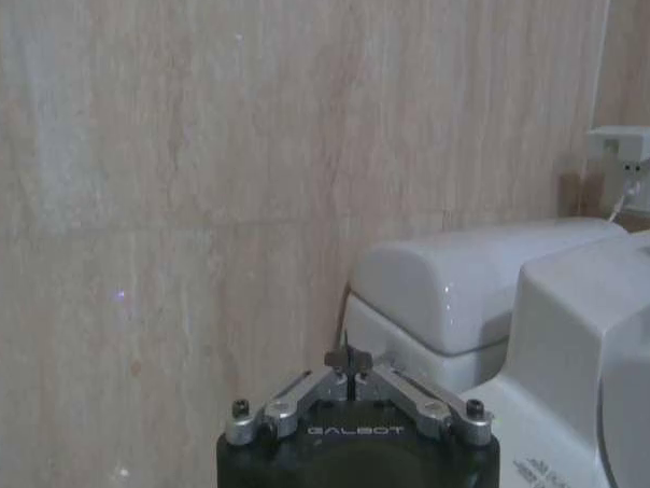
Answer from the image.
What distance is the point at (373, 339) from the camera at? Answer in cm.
39.7
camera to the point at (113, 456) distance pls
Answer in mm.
326
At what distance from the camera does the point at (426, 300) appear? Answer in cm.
33.7
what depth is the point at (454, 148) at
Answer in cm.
51.1
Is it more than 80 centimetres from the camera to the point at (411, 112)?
No.
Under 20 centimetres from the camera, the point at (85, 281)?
No.
